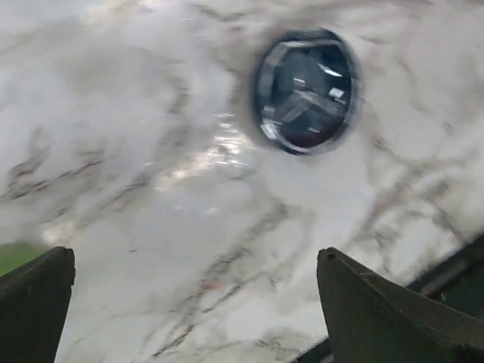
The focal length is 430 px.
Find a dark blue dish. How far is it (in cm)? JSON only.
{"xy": [304, 91], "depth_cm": 26.0}
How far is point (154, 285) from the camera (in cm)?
25.5
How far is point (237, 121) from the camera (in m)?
0.25
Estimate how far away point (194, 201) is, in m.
0.25
